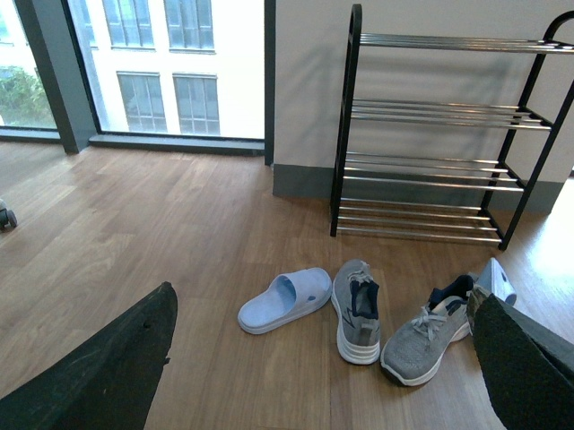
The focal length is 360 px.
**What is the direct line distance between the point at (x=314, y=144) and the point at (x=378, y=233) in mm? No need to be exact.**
332 mm

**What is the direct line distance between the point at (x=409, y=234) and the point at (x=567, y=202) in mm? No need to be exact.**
687 mm

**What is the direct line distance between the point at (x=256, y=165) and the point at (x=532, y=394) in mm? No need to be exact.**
1373 mm

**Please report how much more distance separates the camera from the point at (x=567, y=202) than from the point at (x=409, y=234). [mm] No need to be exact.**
233 mm

